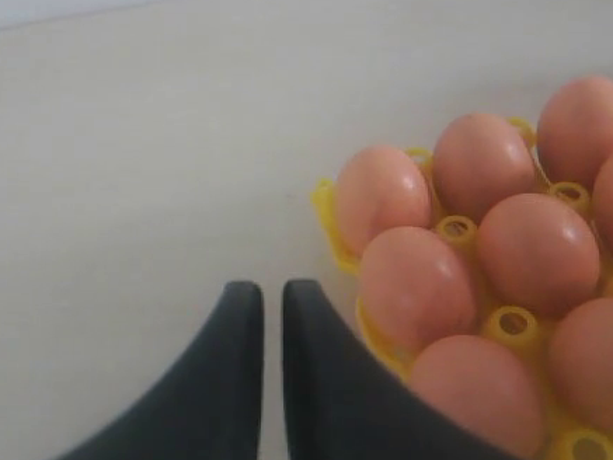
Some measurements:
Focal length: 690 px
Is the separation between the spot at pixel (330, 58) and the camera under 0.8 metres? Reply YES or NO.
YES

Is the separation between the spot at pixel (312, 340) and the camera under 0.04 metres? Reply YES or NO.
NO

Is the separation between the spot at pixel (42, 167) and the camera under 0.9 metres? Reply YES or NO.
YES

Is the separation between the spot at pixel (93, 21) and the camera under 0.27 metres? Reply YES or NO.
NO

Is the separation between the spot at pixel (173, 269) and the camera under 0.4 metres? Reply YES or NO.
YES

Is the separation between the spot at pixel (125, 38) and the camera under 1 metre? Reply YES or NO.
YES

